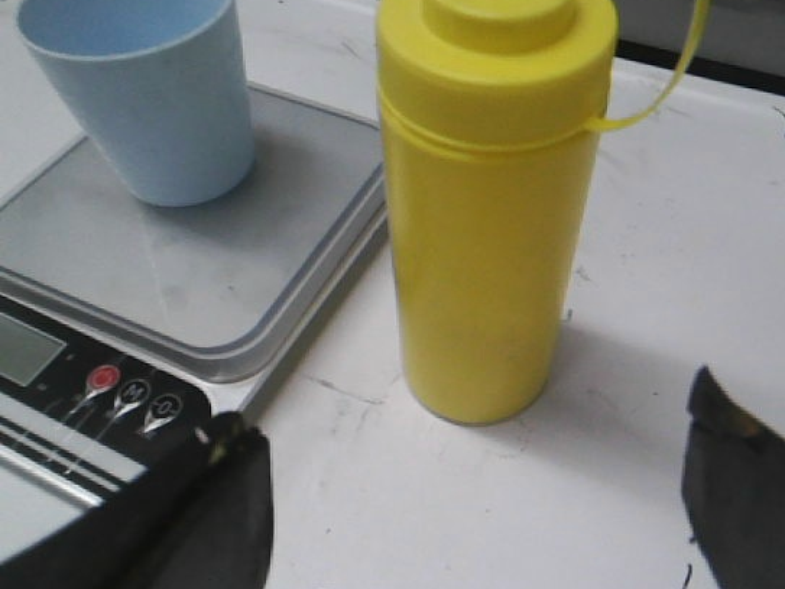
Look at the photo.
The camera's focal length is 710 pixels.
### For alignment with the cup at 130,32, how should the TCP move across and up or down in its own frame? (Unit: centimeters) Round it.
Shift 14cm to the left and 6cm up.

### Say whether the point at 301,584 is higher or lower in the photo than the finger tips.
In the photo, the point at 301,584 appears lower than the finger tips.

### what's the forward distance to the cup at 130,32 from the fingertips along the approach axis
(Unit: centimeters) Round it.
Something like 20cm.

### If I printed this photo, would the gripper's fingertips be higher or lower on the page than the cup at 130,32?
The gripper's fingertips are lower in the photo.

